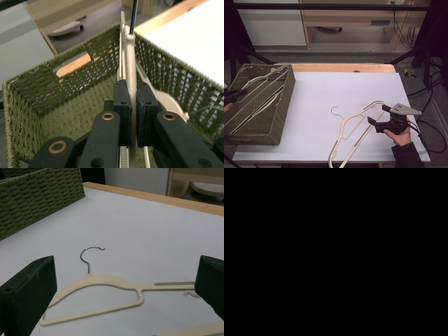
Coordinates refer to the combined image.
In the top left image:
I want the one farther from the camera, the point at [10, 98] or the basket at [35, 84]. basket at [35, 84]
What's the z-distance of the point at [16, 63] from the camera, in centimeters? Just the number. 126.2
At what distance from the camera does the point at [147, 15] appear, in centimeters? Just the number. 177.8
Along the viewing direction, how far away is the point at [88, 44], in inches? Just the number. 12.5
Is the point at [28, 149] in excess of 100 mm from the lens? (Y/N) Y
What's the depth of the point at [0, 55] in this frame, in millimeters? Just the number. 1172
